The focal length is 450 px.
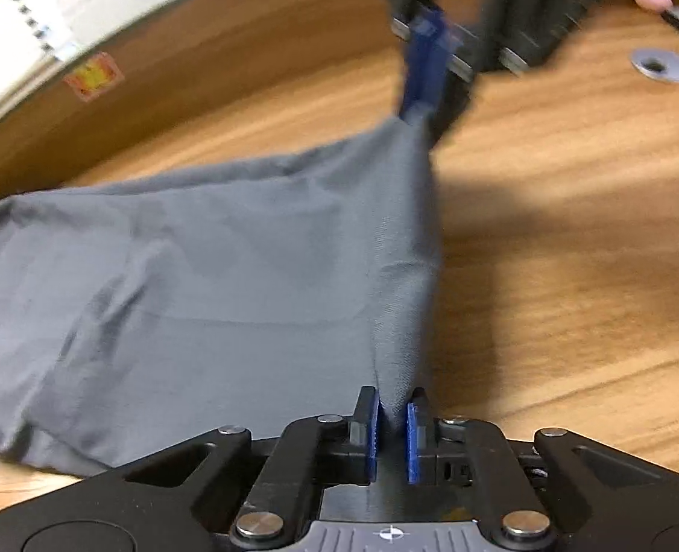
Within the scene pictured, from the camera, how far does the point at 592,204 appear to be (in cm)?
21.1

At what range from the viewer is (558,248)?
203 millimetres

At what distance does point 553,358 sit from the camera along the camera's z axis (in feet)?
0.562

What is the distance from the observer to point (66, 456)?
213mm

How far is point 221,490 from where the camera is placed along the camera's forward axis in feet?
0.248

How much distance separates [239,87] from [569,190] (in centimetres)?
34.9

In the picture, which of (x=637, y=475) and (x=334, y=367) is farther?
(x=334, y=367)

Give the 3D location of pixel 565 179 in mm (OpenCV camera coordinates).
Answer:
(124, -55, 229)

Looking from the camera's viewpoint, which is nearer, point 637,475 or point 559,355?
point 637,475

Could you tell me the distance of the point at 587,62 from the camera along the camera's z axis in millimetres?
296

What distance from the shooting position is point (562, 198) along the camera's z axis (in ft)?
0.725

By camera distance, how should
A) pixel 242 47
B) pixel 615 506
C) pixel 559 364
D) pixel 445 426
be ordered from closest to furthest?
1. pixel 615 506
2. pixel 445 426
3. pixel 559 364
4. pixel 242 47

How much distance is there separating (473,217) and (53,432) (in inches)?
10.58

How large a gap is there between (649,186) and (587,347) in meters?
0.110

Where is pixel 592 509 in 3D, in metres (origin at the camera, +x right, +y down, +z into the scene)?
(0.039, 0.037, 0.057)

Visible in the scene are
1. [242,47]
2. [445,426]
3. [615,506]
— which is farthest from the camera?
[242,47]

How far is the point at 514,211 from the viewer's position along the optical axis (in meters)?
0.228

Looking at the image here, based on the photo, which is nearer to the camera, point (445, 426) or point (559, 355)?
point (445, 426)

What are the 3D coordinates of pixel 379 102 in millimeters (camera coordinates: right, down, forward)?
(29, -138, 345)

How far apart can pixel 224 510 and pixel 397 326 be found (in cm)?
8.3

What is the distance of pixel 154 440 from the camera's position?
0.650ft

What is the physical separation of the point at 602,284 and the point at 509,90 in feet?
0.605

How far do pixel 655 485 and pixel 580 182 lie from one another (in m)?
0.203
